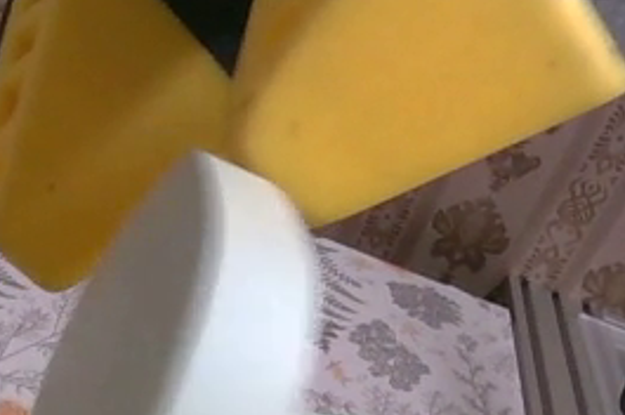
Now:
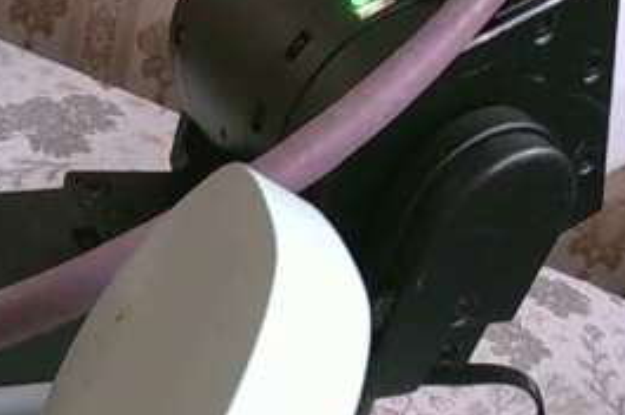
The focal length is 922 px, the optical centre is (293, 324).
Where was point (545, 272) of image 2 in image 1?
[412, 278]
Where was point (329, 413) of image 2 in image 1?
moved
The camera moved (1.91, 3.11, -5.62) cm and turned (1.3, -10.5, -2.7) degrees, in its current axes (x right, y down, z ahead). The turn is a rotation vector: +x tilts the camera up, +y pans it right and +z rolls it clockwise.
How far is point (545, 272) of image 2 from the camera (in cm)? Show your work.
Match in image 1: (412, 278)
Lens distortion: small
Corrected for the turn = (412, 278) rotated by (-1.3, 10.5, 2.7) degrees = (591, 307)
Shift in x = 591 - 545 = 46 px
Pixels from centre = 591 - 293 = 298 px
Depth = (focal length · move right - pixels from centre · move ahead) / shift = (922 · 1.91 - 298 · (-5.62)) / 46 = (1761.02 - (-1674.76)) / 46 = 3435.78 / 46 = 74.7 cm
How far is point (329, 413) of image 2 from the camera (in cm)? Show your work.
Match in image 1: it moved, so can't triangulate
Depth by eye ≈ 6.3 cm
